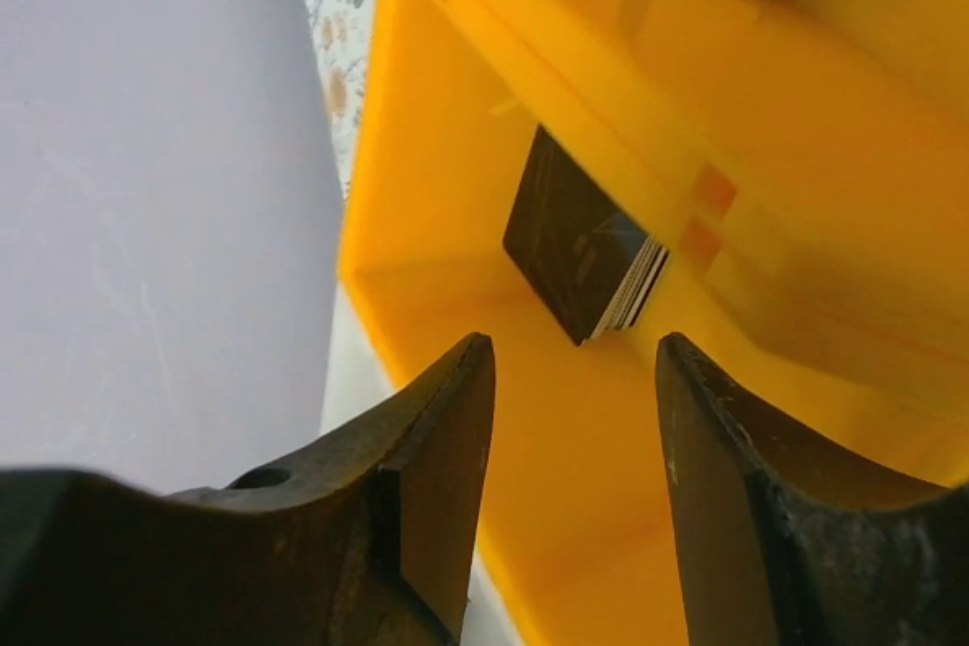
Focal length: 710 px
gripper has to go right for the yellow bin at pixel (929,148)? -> Yes
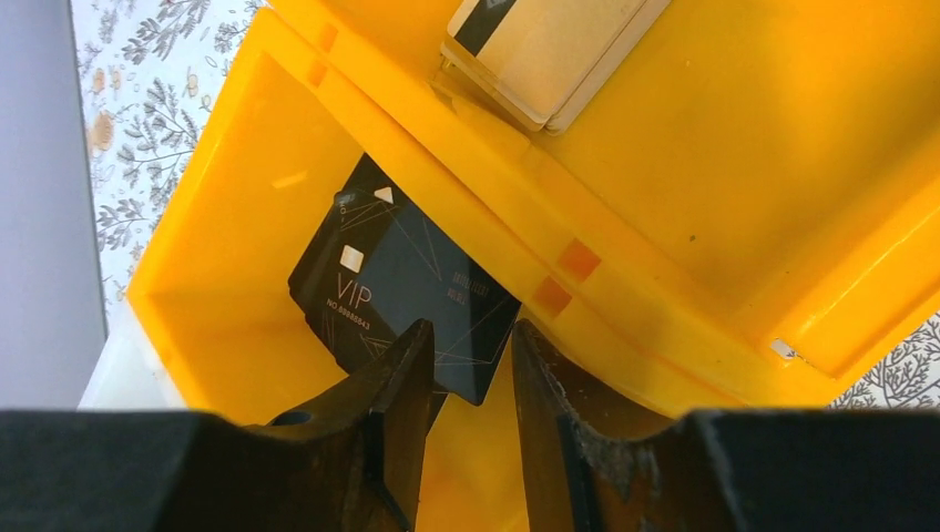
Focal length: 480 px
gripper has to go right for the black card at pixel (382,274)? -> No
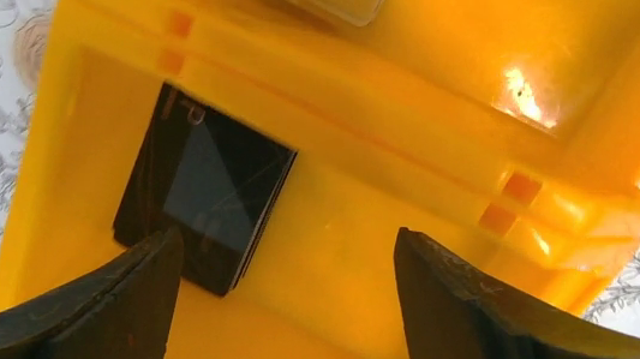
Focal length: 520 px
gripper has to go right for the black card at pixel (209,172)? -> No
